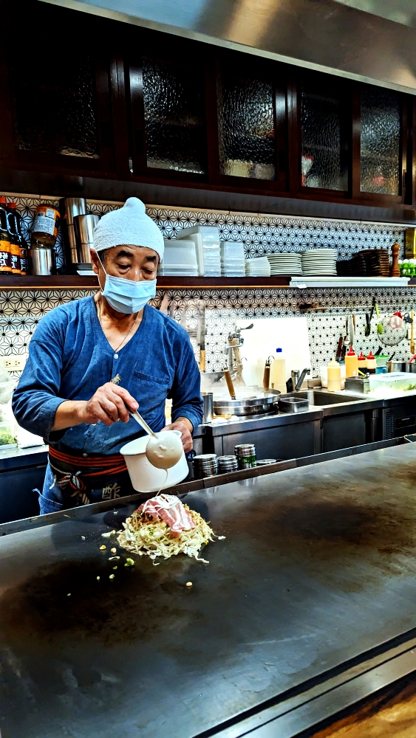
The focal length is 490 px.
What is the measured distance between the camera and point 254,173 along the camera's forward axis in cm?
334

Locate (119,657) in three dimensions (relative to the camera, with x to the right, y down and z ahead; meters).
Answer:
(-0.15, 0.50, 0.84)

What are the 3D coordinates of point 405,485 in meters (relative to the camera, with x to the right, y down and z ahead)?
(0.65, 0.39, 1.62)

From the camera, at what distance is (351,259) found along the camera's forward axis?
433 centimetres

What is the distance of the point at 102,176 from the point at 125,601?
2.35 metres

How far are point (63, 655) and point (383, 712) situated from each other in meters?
0.53

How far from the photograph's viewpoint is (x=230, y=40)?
116 cm

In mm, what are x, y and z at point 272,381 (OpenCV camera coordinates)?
(491, 99, 3734)

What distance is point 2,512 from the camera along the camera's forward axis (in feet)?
7.82

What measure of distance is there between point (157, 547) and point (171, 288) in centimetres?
245

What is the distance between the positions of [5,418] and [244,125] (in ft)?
7.97

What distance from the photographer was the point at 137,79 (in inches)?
110

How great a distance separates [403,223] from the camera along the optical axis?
15.3 feet

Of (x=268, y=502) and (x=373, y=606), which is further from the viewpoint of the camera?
(x=268, y=502)

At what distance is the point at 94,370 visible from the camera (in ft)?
5.47

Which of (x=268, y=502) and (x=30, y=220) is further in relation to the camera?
(x=30, y=220)

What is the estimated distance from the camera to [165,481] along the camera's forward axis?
52.5 inches

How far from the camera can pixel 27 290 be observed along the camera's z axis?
297 cm

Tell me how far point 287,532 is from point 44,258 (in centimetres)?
216

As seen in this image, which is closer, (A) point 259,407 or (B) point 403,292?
(A) point 259,407

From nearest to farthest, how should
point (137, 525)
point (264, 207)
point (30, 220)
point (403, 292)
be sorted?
point (137, 525) → point (30, 220) → point (264, 207) → point (403, 292)

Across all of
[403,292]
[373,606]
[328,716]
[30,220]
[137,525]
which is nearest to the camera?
[328,716]

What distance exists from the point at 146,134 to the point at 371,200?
1.95m
